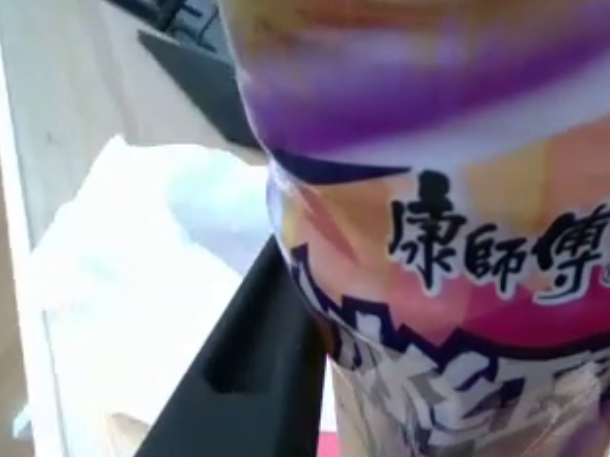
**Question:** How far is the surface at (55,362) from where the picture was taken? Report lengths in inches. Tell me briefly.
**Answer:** Around 11.9 in.

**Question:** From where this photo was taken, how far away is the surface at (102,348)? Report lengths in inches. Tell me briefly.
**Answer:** 11.9 in from the camera.

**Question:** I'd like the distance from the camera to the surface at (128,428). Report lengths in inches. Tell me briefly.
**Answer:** 11.3 in.

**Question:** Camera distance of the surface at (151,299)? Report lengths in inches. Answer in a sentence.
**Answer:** Its depth is about 12.6 in.

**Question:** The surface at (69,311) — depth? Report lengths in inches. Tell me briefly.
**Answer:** Around 12.4 in.

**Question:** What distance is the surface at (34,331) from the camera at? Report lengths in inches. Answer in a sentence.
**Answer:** I'd estimate 12.3 in.

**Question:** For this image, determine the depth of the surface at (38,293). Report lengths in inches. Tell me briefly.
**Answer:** 12.7 in.

